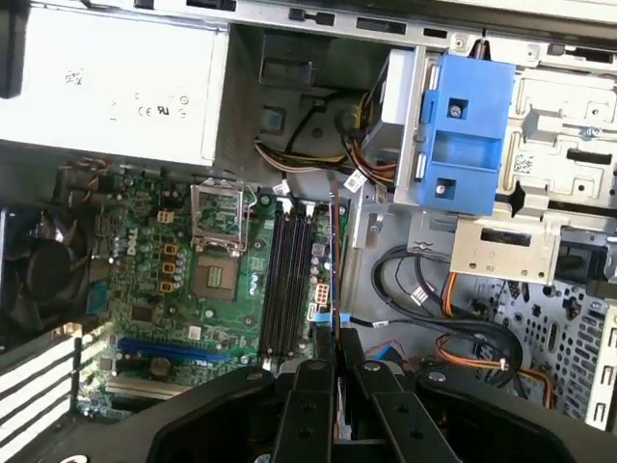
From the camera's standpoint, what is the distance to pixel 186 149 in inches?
8.58

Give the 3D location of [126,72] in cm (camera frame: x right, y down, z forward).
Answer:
(-10.4, -9.3, 21.6)

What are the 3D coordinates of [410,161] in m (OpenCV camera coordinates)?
(0.056, -0.041, 0.210)

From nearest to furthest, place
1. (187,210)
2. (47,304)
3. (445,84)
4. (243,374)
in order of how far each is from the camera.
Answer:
(243,374) < (445,84) < (47,304) < (187,210)

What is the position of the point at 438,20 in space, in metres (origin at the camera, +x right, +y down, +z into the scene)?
(0.069, -0.115, 0.201)

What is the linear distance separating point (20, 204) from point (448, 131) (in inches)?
10.91

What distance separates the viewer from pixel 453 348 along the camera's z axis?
376 mm

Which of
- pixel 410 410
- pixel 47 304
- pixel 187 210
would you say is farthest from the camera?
pixel 187 210

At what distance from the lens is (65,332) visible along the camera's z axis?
0.350 metres

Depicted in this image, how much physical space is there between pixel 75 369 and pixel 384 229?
337 mm

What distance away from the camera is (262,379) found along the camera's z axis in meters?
0.108

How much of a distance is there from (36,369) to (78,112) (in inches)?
9.12

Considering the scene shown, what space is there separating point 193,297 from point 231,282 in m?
0.042

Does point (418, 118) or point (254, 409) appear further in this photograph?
point (418, 118)

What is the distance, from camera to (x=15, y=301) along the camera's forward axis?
242mm

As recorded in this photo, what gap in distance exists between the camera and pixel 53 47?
215 millimetres

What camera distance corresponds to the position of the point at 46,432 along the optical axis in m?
0.343

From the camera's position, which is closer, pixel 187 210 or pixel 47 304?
pixel 47 304

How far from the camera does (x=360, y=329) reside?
384 millimetres

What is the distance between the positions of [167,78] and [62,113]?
0.065 meters

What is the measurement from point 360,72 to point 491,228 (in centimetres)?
15.3

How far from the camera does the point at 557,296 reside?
0.271 meters

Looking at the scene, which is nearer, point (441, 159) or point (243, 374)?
point (243, 374)
